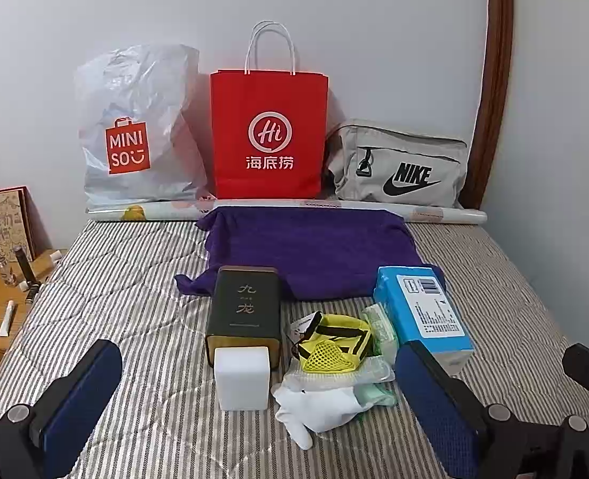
> Where along the depth axis is the striped mattress at (137, 284), counting from the camera? Roughly is fine. Tell me briefly.
Close to 0.46m.
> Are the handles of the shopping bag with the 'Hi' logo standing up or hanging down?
Standing up
> The grey bag at (396, 171) further away than the white plastic bag at (137, 128)? Reply YES or NO.
YES.
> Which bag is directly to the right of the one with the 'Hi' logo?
The Nike bag
> Let me know the depth of the red paper bag at (268, 134). Roughly is fine. Tell me briefly.
Roughly 0.62m from the viewpoint.
> Depth to the white block at (242, 377), please. Roughly is fine. Tell me briefly.
0.27m from the camera.
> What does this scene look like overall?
A striped, bed-like surface stands against a pale wall, with several bags lined up along the back. In front of them are a purple cloth, some boxes and a small pile of soft items. Dark gripper fingers show at the lower edges of the picture.
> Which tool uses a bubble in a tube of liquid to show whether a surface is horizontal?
A spirit level
